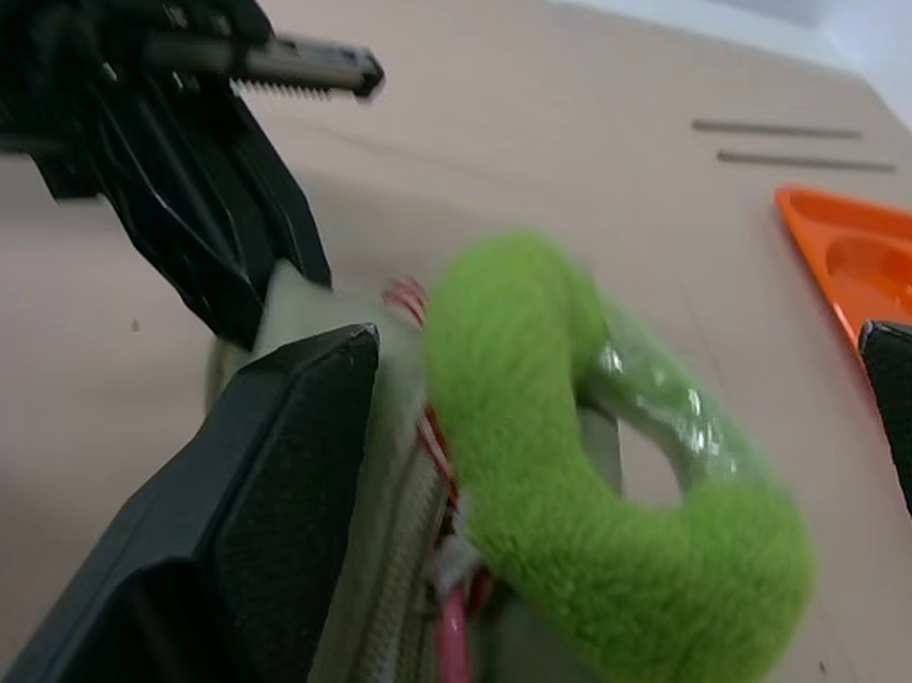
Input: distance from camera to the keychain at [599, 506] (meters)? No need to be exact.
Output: About 0.09 m from the camera.
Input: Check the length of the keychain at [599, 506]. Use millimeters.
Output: Looks like 64 mm.
